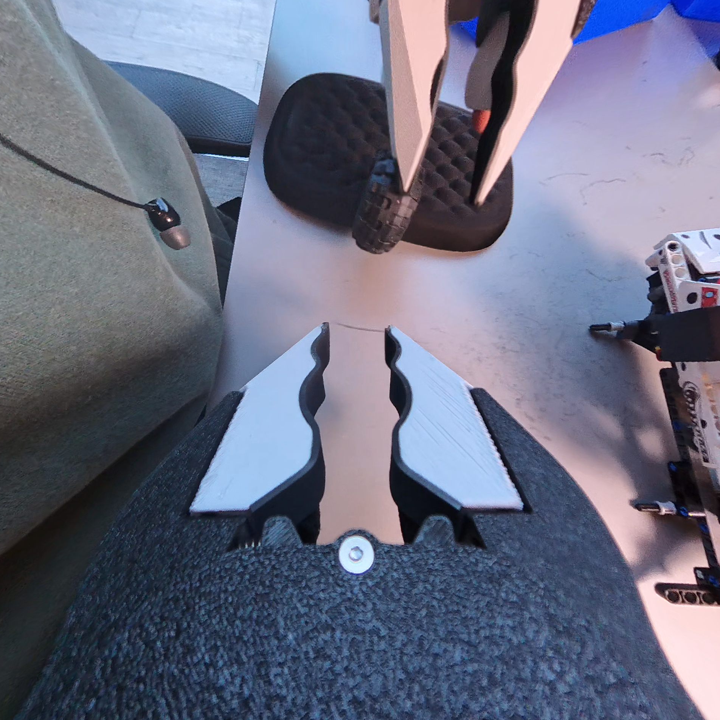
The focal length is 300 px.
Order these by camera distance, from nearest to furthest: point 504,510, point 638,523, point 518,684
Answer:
point 518,684, point 504,510, point 638,523

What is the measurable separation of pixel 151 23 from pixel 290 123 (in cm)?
153.4

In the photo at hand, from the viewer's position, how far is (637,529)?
18.4cm

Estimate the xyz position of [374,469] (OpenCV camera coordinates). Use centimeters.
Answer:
(0.9, 6.1, 17.1)

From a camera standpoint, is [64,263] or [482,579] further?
[64,263]

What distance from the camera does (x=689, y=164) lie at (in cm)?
29.5

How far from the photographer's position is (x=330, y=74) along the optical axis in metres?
0.23

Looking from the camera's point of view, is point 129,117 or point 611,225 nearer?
point 129,117

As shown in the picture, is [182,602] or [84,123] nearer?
[182,602]

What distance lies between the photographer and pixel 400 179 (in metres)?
0.14

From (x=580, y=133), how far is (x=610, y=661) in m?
0.39

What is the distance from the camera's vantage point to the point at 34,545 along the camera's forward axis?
0.10m

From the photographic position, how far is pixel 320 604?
0.151 ft

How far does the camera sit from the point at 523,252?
0.762ft

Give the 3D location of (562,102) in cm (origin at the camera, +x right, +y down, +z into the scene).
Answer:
(19.5, -24.8, 29.2)

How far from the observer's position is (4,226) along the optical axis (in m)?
0.08

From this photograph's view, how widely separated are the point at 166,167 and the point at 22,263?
0.12 meters

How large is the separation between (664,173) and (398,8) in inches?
12.95

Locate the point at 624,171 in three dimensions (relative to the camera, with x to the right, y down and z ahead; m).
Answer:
(0.242, -0.172, 0.277)

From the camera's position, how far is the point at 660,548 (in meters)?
0.18

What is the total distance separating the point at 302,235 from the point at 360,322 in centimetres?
7.3

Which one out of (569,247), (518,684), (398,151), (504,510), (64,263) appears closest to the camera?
(518,684)

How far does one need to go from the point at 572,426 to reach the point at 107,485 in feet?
0.82
